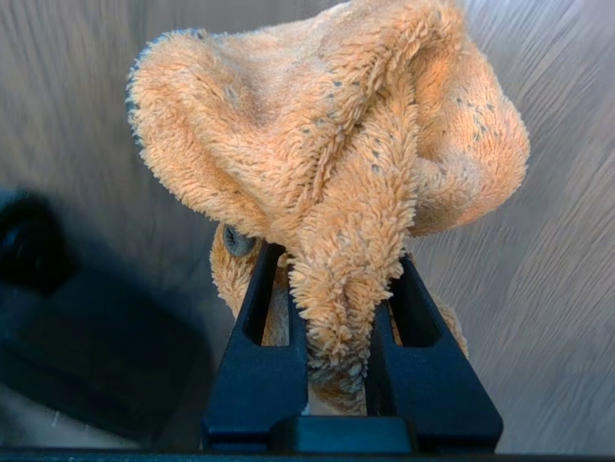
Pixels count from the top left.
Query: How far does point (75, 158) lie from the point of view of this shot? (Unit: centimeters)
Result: Looks like 42.9 centimeters.
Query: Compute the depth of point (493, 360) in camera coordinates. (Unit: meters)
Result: Somewhere near 0.549 meters.
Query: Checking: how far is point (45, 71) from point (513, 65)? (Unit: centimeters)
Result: Best guess: 42.2 centimeters.
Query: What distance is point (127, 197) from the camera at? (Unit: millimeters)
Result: Looks like 450 millimeters.
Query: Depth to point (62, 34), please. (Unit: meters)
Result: Close to 0.362 meters.
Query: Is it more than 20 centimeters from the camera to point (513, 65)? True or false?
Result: True
